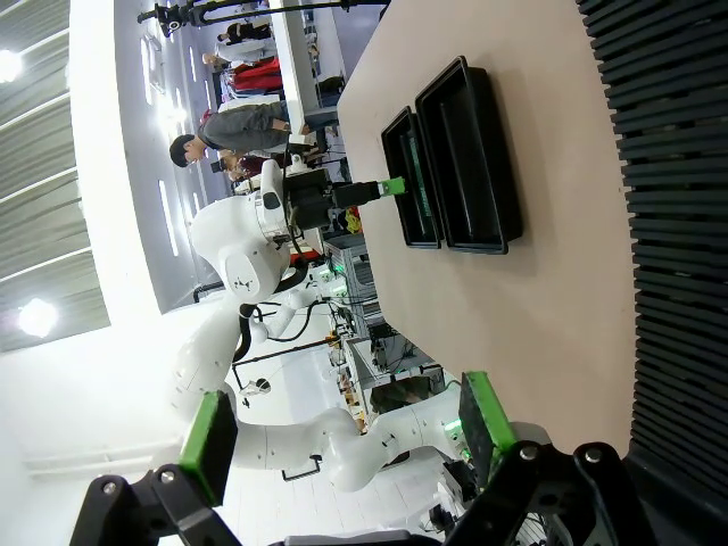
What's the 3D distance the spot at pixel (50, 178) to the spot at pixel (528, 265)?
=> ~510 centimetres
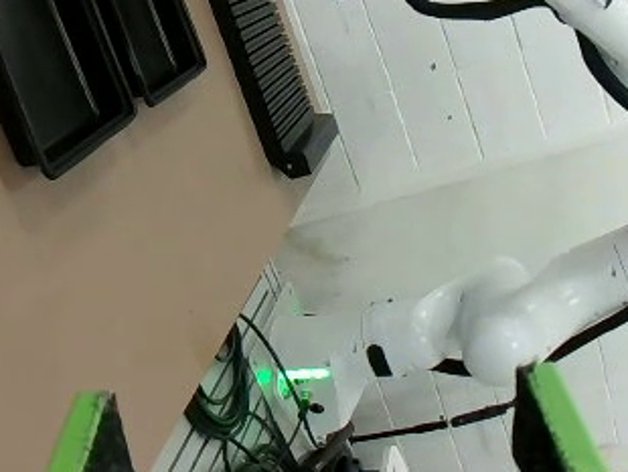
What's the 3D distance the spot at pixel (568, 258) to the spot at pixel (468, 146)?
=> ~115 centimetres
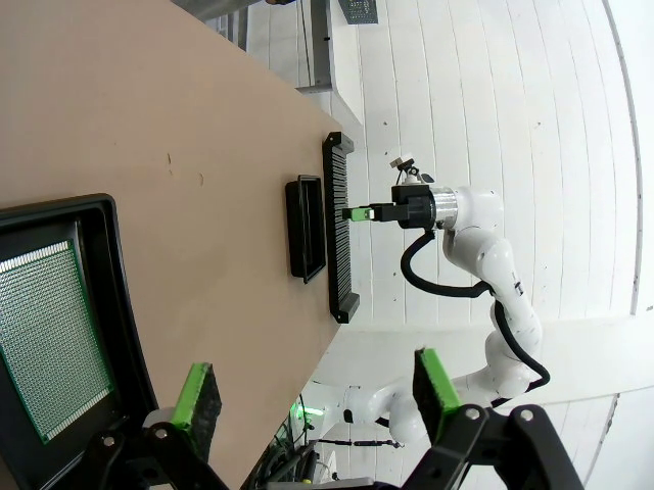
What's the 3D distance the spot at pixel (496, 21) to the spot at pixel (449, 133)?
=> ~79 centimetres
